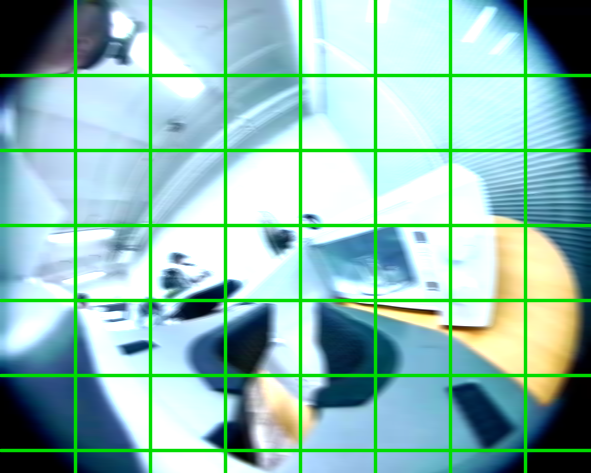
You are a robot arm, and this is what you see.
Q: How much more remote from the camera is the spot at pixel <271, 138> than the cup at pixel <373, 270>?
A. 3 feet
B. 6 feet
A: B. 6 feet
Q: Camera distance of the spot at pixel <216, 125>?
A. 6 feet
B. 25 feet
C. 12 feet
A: A. 6 feet
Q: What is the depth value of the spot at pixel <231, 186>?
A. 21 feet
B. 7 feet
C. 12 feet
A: B. 7 feet
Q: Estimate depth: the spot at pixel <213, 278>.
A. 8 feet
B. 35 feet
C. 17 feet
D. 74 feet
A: A. 8 feet
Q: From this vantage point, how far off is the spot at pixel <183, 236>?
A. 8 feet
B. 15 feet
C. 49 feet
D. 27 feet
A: A. 8 feet
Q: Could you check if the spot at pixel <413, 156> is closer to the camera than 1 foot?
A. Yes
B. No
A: B. No
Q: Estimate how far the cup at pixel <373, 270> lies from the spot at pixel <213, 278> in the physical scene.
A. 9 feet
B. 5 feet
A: A. 9 feet
